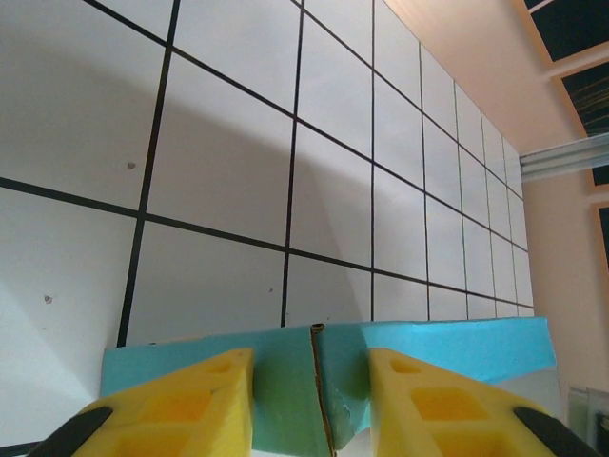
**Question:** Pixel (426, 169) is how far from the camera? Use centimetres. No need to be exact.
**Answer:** 43 cm

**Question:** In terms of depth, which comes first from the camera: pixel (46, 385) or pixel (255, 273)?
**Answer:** pixel (46, 385)

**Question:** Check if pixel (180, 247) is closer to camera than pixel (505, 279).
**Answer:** yep

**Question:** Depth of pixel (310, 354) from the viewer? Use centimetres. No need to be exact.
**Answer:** 8 cm

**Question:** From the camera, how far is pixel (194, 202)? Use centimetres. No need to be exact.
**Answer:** 21 cm

